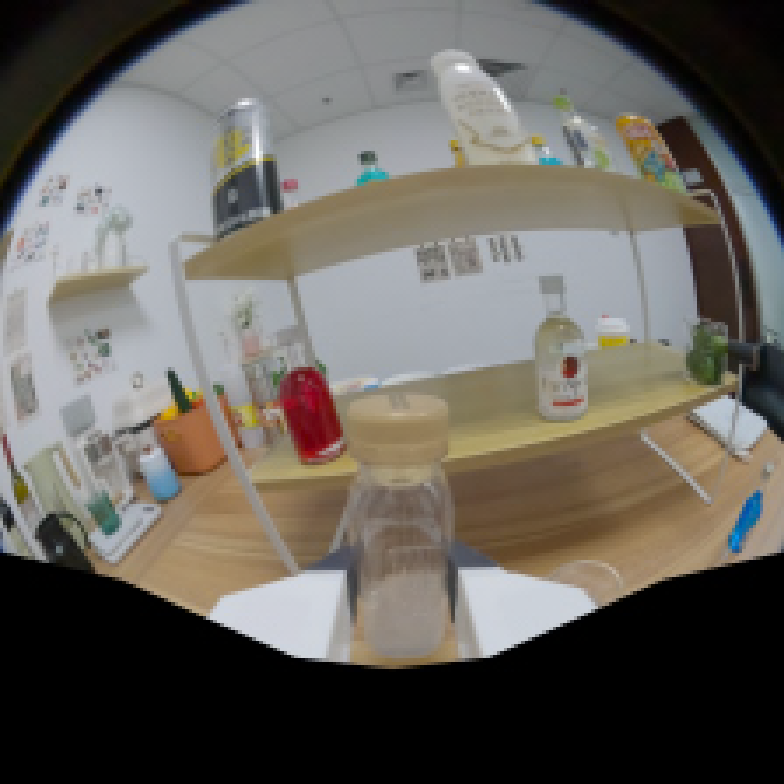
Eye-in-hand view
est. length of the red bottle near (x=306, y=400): 68 mm.
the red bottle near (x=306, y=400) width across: 32 mm.
